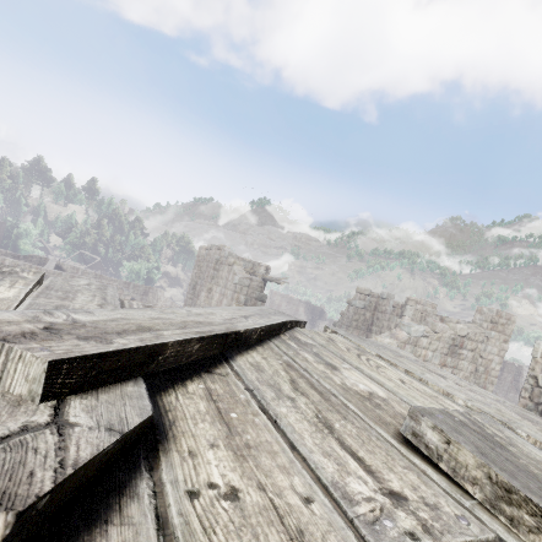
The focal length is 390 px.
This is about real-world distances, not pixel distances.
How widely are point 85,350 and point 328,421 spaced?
1.22 meters

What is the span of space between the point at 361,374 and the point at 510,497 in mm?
1682

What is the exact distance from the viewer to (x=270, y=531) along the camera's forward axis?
1.07 m

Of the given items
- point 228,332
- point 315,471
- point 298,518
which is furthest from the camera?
point 228,332

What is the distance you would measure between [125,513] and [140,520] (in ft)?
0.16

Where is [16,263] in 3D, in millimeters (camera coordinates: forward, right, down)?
(30410, -18774, -316)

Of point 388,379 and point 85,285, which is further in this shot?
point 85,285

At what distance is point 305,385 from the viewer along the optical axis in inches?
95.6

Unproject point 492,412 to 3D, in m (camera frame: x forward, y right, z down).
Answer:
(2.69, 1.62, 1.05)

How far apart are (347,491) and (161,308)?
5.83 ft

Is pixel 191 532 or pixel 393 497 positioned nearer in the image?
pixel 191 532

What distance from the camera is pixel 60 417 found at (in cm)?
112

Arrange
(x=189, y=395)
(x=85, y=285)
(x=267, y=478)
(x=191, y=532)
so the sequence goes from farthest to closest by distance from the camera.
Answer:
(x=85, y=285)
(x=189, y=395)
(x=267, y=478)
(x=191, y=532)

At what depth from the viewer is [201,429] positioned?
5.16ft

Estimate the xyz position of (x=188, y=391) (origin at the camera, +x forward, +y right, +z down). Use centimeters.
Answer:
(192, -41, 61)

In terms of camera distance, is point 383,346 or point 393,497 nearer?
point 393,497

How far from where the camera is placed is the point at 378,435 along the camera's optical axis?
6.31ft

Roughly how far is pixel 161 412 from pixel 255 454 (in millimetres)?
451

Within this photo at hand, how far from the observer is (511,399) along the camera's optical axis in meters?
50.8

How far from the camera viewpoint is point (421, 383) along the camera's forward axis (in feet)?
10.5

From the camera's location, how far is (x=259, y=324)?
315 centimetres

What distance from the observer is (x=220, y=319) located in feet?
9.48

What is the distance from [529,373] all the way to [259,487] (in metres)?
12.0
